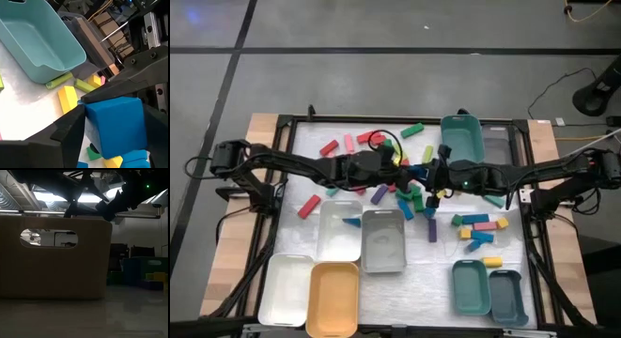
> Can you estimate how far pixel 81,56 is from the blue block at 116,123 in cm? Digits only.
31.5
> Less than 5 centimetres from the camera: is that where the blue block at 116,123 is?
No
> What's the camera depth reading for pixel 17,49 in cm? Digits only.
31.0
